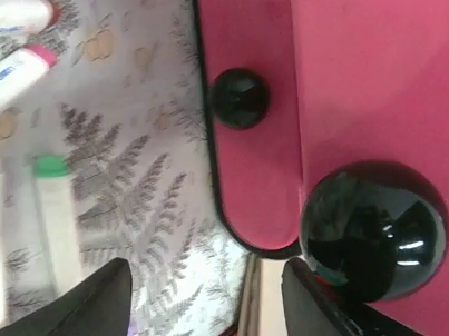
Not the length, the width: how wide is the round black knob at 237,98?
About 2.9 cm.
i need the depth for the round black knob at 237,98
About 23.0 cm.
